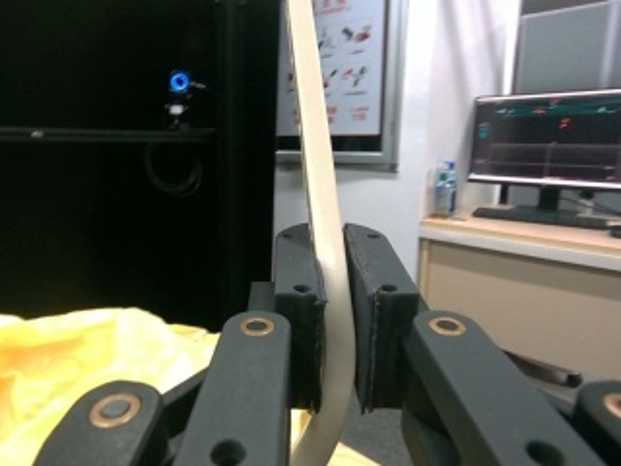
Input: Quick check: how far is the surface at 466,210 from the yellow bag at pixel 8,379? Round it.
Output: That's roughly 1.7 m.
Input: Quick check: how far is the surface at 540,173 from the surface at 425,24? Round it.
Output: That's roughly 0.7 m.
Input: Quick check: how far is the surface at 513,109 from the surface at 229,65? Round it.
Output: That's roughly 1.1 m.
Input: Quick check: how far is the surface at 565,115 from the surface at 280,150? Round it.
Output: That's roughly 1.1 m.
